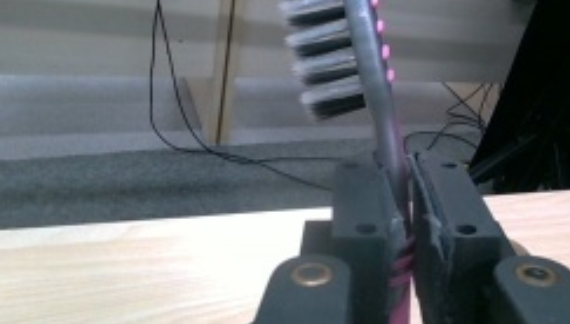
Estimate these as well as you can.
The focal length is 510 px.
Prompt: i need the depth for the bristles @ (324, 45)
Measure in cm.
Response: 9.9 cm

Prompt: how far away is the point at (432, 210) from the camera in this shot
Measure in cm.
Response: 8.5 cm

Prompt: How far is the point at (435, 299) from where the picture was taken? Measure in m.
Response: 0.079 m

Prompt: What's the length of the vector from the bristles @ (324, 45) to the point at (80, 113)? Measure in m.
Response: 1.664 m

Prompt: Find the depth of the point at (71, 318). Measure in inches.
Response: 14.0 in

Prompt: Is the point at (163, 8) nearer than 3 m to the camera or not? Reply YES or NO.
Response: YES

